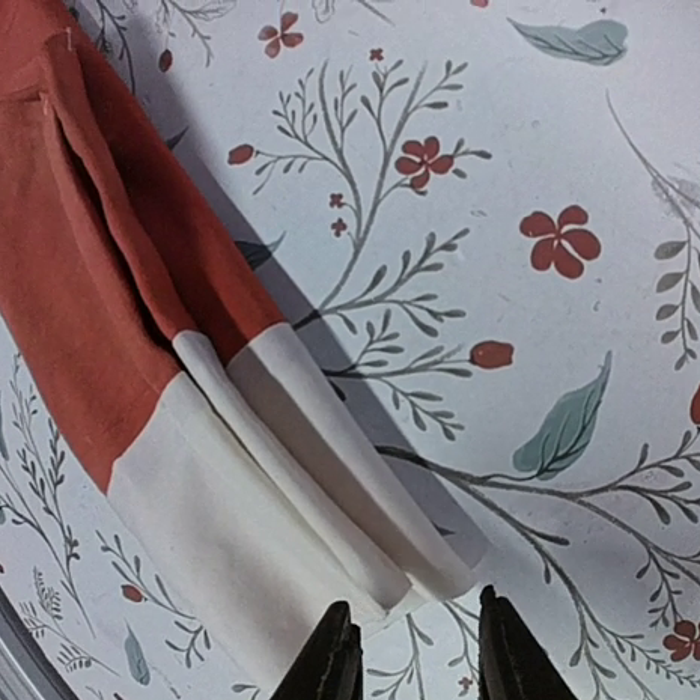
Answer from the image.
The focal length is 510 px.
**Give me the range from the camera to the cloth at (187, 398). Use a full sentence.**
In camera coordinates, the cloth at (187, 398) has a depth of 11 cm.

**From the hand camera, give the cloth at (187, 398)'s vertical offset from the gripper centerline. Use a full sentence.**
The gripper-frame vertical offset from the gripper line to the cloth at (187, 398) comes out to 3 cm up.

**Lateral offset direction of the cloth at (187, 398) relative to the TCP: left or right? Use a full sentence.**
To reach the cloth at (187, 398), the hand has to go left.

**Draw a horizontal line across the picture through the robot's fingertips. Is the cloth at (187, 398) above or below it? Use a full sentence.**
In the picture, the cloth at (187, 398) is above the robot's fingertips.

